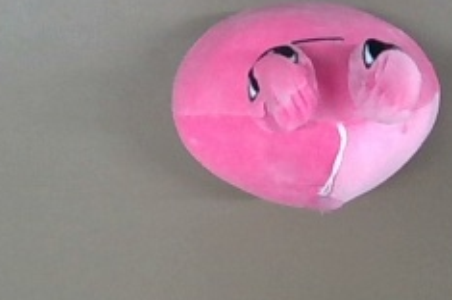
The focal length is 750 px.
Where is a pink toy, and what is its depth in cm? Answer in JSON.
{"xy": [308, 99], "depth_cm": 42.6}
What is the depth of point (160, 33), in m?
0.61
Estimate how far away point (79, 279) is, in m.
0.62
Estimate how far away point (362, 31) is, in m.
0.48
